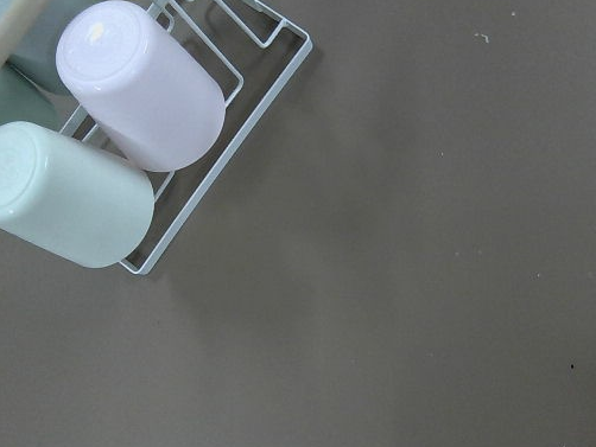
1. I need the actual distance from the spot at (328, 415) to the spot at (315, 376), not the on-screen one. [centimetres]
Estimated: 2.9 centimetres.
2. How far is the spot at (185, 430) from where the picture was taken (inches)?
Around 16.2 inches.
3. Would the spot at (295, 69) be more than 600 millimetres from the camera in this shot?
no
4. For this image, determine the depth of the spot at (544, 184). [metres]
Around 0.383 metres.
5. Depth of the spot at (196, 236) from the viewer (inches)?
About 17.0 inches.
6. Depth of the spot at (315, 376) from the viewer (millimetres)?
Maybe 397 millimetres.
